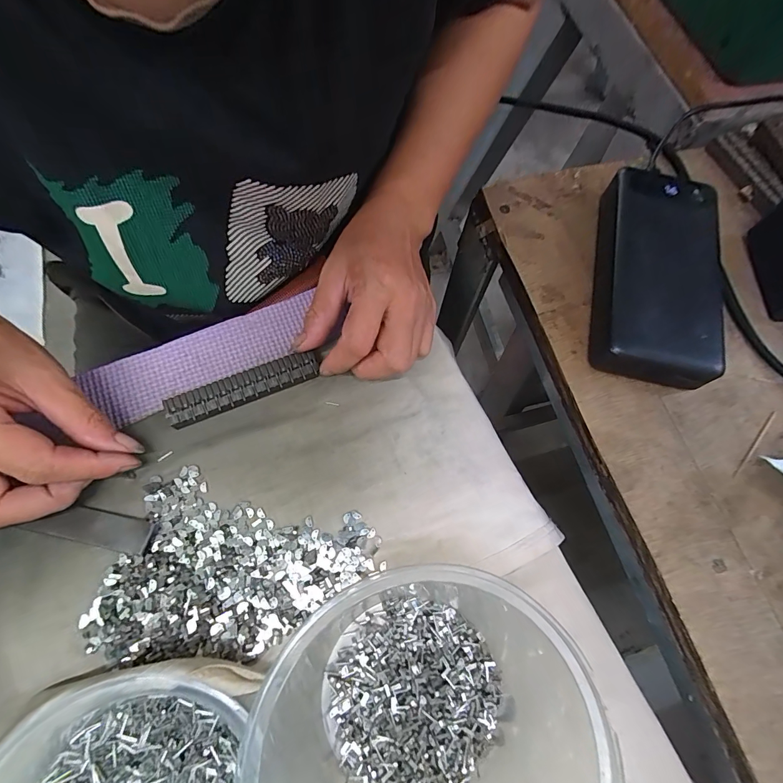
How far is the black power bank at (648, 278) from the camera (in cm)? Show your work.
Edges: (669, 175), (652, 383)
Real span ≈ 14.1 cm
Span in the image = √((669 − 652)² + (383 − 175)²) = 209 px
Focal length ≈ 380 px
Distance = focal length × real span / span in the image = 380 × 14.1 / 209 = 25.6 cm
